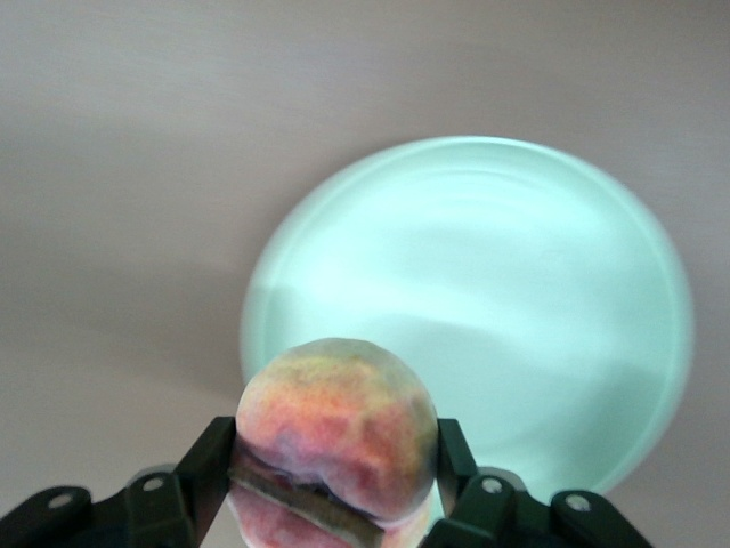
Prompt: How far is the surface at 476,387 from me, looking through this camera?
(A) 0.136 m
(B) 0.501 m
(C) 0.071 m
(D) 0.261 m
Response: D

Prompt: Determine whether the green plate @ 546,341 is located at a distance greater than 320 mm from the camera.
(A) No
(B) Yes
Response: A

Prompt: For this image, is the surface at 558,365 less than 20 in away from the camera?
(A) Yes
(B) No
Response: A

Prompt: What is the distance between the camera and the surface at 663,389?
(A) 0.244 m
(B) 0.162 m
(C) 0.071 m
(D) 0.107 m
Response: A

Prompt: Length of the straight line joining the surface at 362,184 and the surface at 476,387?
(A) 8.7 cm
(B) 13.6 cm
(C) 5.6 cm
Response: B

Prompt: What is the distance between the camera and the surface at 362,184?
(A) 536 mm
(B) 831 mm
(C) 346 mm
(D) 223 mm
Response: D

